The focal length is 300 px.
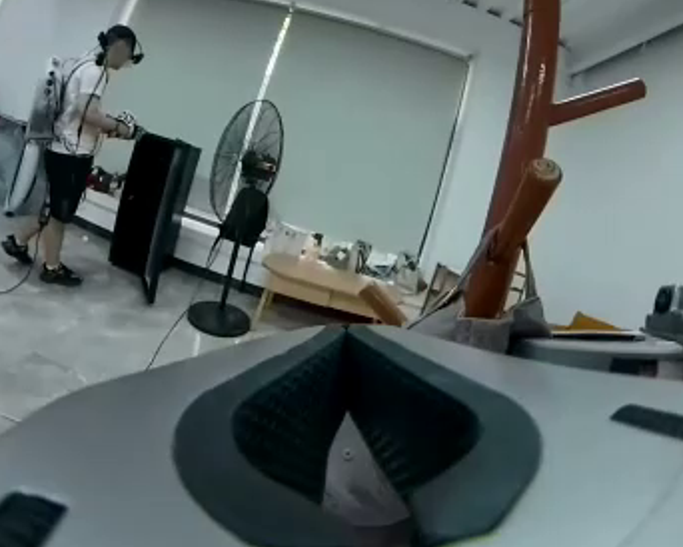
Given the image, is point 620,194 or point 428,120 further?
point 428,120

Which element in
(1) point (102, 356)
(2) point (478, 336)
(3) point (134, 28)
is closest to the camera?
(2) point (478, 336)

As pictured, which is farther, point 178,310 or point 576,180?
point 576,180

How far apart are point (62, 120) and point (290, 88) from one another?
1.748 meters

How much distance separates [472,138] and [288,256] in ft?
5.905

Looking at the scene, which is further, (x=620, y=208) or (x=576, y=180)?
(x=576, y=180)

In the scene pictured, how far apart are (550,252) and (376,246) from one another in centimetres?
152.7

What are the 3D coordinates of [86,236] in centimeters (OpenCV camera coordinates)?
(-221.6, -18.4, 219.5)

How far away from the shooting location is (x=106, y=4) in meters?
1.690

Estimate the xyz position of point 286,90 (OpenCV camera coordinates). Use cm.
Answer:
(-48.4, -153.3, 221.3)

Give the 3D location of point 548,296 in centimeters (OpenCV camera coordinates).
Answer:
(171.5, 27.6, 231.7)

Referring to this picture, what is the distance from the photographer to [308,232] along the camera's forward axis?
2.435 m

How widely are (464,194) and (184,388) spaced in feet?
8.491

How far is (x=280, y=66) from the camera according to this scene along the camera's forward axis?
84.49 inches

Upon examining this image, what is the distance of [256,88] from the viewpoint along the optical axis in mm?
2199

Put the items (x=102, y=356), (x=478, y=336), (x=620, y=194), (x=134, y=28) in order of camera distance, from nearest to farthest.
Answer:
1. (x=478, y=336)
2. (x=102, y=356)
3. (x=620, y=194)
4. (x=134, y=28)

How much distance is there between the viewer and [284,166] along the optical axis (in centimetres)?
241.6

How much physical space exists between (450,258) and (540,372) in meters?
2.546

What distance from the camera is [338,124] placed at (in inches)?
91.27

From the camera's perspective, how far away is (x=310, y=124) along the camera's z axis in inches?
90.99

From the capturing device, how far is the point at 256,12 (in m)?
1.983

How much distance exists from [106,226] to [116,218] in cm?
57.4

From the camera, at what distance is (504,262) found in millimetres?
211
